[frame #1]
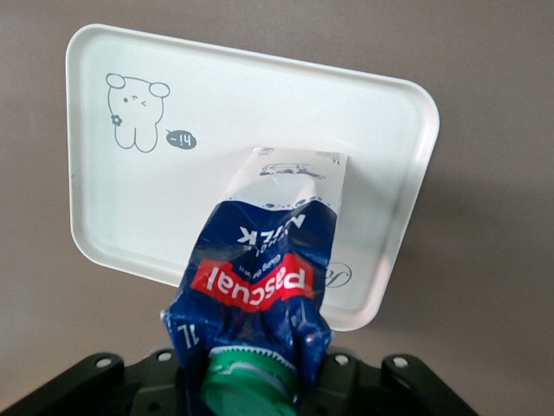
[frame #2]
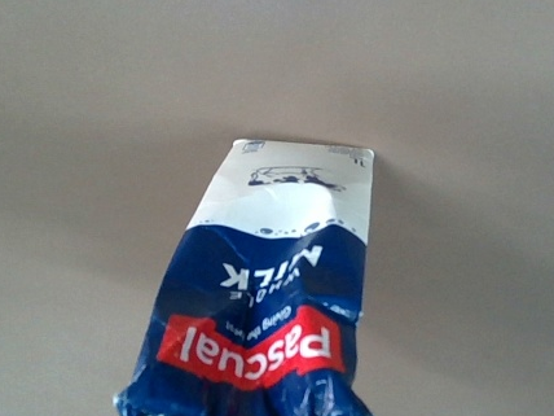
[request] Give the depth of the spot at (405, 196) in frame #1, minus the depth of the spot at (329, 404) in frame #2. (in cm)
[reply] 16.5 cm
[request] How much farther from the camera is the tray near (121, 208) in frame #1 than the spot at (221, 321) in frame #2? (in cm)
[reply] 20.4 cm
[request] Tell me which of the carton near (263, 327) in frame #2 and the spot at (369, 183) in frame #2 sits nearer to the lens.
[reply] The carton near (263, 327) in frame #2
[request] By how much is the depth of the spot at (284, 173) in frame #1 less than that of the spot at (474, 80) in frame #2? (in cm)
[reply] 4.5 cm
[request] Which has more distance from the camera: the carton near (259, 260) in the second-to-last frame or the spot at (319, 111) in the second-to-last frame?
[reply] The spot at (319, 111) in the second-to-last frame
